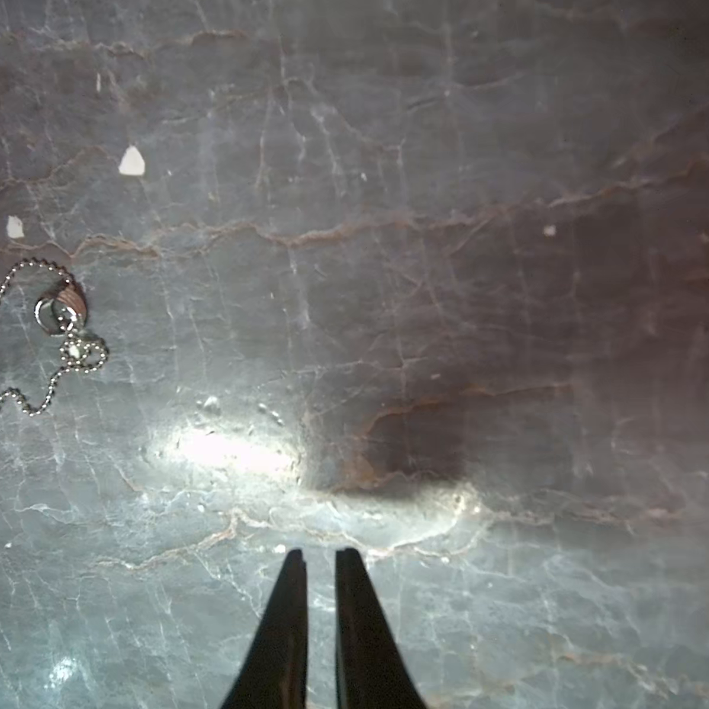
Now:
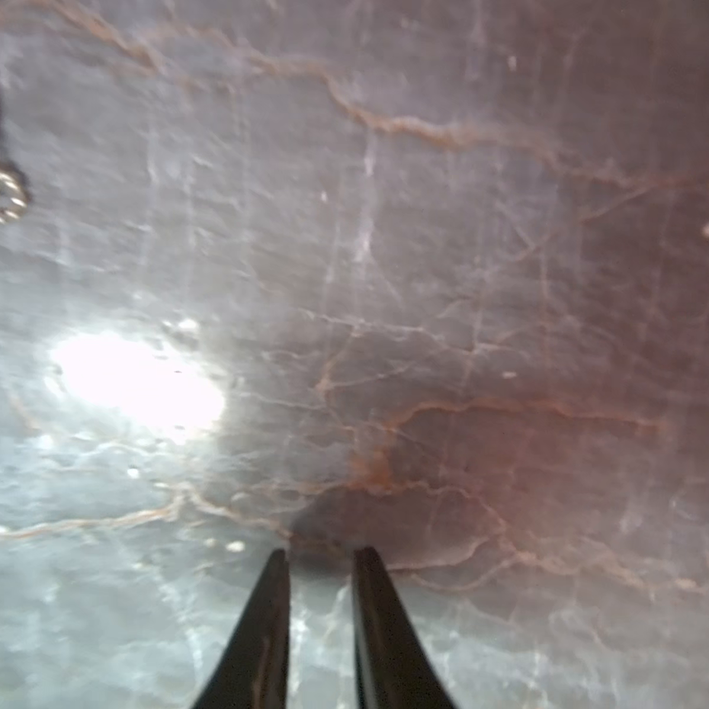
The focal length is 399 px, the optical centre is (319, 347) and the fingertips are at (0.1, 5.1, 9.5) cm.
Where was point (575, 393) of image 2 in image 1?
[491, 376]
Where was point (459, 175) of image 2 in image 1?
[353, 254]
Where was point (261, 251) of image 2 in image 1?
[243, 341]
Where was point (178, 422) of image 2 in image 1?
[221, 466]
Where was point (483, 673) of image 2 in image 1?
[503, 625]
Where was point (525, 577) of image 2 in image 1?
[508, 533]
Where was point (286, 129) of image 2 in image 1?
[238, 263]
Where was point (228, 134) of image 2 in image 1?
[206, 277]
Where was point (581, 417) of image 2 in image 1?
[503, 393]
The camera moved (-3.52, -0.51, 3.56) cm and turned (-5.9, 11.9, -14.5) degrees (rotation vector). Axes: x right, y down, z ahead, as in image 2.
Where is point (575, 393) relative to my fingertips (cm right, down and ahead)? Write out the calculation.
Same point in image 1: (491, 376)
Lens distortion: small
Corrected for the turn = (491, 376) rotated by (5.9, -11.9, 14.5) degrees = (393, 364)
Shift in x = 393 - 575 = -182 px
Pixels from centre = 393 - 319 = 74 px
Depth = (focal length * move right - pixels from centre * move ahead) / shift = (399 * (-3.52) - 74 * 3.56) / (-182) = (-1404.48 - 263.44) / (-182) = -1667.92 / (-182) = 9.2 cm
Right of the camera = (x - centre x) * depth / focal length = (575 - 319) * 9.2 / 399 = 5.9 cm
Down from the camera = (y - centre y) * depth / focal length = (393 - 347) * 9.2 / 399 = 1.1 cm
From the fingertips = (right, down, depth) - fingertips = (5.9, 1.1, 9.2) - (0.1, 5.1, 9.5) = (5.8, -4.0, -0.3) cm
Would the fingertips close on that exact spot? no
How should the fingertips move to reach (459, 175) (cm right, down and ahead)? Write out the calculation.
Same point in image 1: (353, 254)
Lens distortion: small
Corrected for the turn = (353, 254) rotated by (5.9, -11.9, 14.5) degrees = (299, 211)
Shift in x = 299 - 459 = -160 px
Pixels from centre = 299 - 319 = -20 px
Depth = (focal length * move right - pixels from centre * move ahead) / shift = (399 * (-3.52) - (-20) * 3.56) / (-160) = (-1404.48 - (-71.2)) / (-160) = -1333.28 / (-160) = 8.3 cm
Right of the camera ~ 2.9 cm
Down from the camera ~ -3.3 cm
From the fingertips = (right, down, depth) - fingertips = (2.9, -3.3, 8.3) - (0.1, 5.1, 9.5) = (2.8, -8.4, -1.2) cm
Would the fingertips close on that exact spot? no
